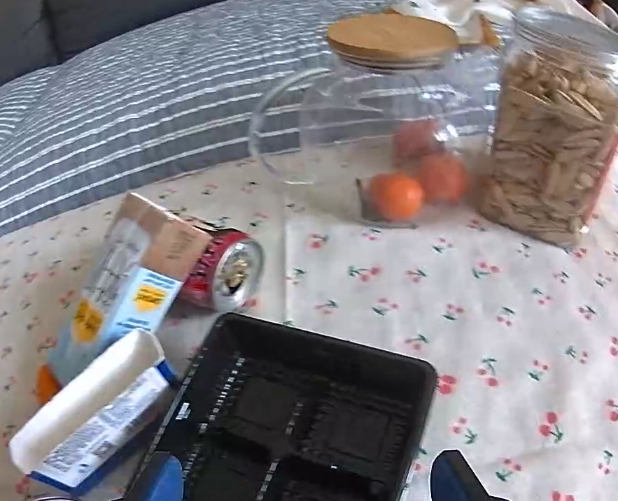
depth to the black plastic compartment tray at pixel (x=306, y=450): 0.185 meters
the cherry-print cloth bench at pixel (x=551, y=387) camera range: 0.200 meters
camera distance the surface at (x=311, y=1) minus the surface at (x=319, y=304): 0.314 meters
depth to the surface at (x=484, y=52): 0.335 meters
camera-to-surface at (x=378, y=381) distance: 0.195 meters
